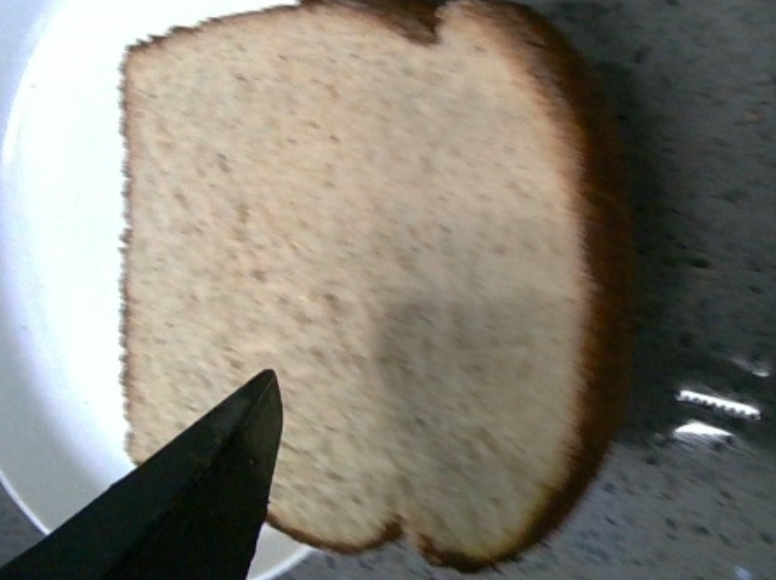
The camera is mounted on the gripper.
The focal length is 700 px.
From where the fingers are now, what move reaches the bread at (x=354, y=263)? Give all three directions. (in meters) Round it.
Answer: left: 0.03, up: 0.00, forward: 0.03
